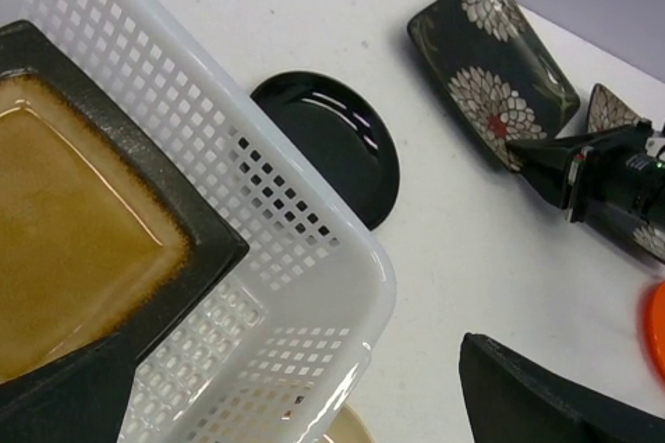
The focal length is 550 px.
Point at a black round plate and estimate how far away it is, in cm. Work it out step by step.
Position in the image: (335, 128)
Opposite edges: (284, 72), (396, 197)
Span in pixels = sqrt((396 - 284)^2 + (197 - 72)^2) = 168 px
True span ≈ 13.9 cm
Distance from the camera = focal length * true span / span in pixels = 550 * 13.9 / 168 = 45.5 cm
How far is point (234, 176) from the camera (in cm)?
34.5
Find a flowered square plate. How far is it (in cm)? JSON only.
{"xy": [484, 55], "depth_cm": 59.1}
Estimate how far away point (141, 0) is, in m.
0.300
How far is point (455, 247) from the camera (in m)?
0.512
